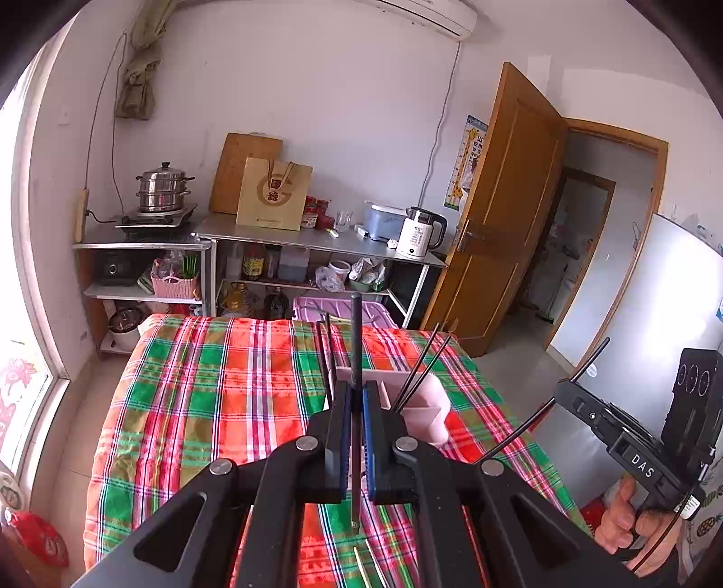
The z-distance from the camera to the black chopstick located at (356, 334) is 13 centimetres.
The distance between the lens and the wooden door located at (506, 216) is 138 centimetres.
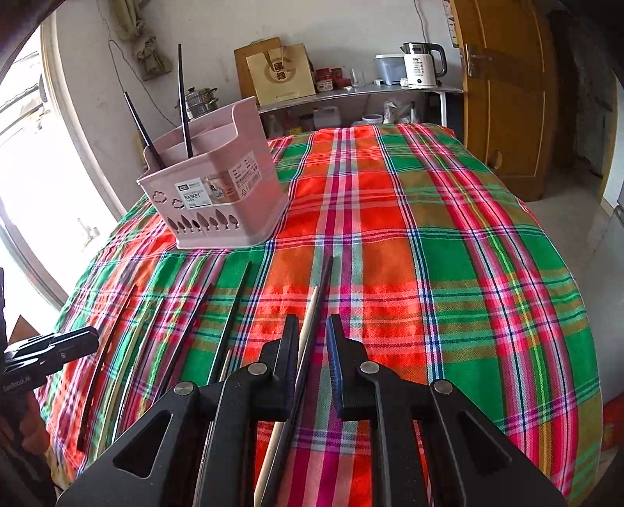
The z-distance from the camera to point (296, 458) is 10 centimetres.
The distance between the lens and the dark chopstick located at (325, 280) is 19 centimetres.
